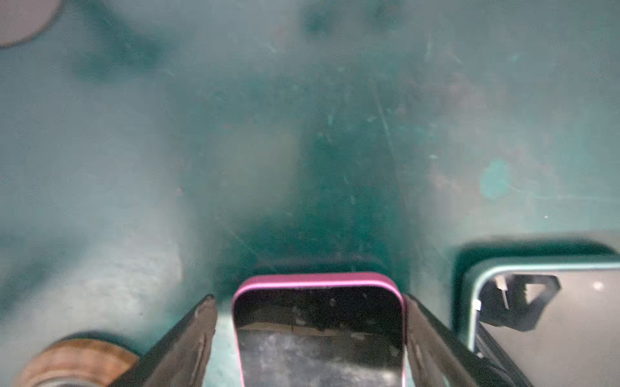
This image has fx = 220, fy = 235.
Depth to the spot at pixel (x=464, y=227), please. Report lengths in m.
approx. 0.091 m
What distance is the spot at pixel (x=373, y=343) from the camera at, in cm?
approx. 9.2 cm
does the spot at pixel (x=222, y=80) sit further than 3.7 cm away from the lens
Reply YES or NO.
YES
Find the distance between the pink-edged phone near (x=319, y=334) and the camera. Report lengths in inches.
approx. 3.7 in
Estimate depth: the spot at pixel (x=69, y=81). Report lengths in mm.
approx. 93 mm
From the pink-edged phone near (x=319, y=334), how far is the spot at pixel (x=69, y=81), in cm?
approx. 14.8 cm
